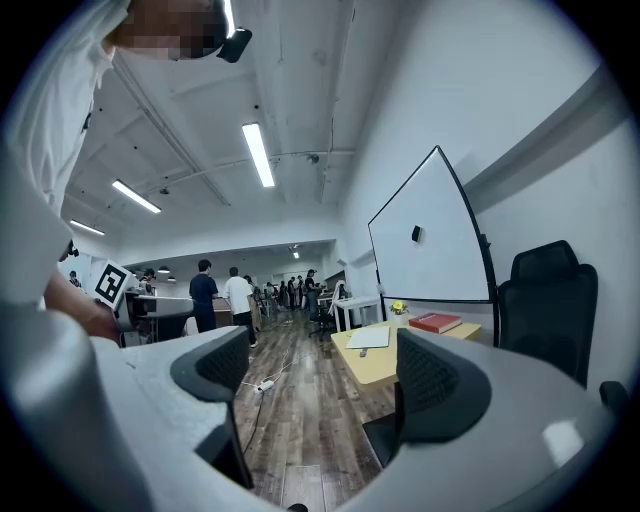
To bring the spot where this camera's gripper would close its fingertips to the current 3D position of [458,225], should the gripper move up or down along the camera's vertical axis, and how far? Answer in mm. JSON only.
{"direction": "up", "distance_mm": 222}

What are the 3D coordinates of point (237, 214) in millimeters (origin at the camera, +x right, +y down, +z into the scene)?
(-2173, -1126, 3712)

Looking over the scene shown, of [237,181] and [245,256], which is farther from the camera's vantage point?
[245,256]

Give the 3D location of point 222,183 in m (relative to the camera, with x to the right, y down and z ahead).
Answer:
(-2.184, -1.662, 2.920)

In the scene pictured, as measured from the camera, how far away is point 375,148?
5.284ft

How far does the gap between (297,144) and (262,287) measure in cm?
450.6

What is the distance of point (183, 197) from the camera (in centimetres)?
309.1

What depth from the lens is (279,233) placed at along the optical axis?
3672mm

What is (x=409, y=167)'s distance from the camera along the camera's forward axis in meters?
1.130

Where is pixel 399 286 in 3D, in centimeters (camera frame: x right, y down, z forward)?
(74.9, 27.9, 129.2)

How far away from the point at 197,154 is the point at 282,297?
15.479 ft

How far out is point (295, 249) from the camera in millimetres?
5511

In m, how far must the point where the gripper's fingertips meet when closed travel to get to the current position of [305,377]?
1.984

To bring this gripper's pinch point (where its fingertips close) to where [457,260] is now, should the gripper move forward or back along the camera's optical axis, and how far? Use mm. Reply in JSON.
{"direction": "forward", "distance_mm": 569}

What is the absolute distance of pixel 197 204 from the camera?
355.7cm

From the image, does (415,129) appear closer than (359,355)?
No

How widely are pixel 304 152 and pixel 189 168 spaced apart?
2.386m

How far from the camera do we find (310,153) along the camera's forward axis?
211.8cm

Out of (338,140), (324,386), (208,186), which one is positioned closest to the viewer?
(324,386)

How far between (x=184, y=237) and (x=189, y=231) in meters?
0.229

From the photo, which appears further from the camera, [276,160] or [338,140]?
[276,160]

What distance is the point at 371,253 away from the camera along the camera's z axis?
2456 mm

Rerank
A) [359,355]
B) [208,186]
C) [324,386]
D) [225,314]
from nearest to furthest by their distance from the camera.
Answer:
[359,355] → [324,386] → [208,186] → [225,314]

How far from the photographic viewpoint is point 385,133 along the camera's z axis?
1.327 metres

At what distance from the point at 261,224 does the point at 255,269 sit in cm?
213.8

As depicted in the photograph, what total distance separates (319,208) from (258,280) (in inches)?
130.00

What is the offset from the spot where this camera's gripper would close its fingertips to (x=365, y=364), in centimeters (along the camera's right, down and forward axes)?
(18.5, 35.6, 38.3)
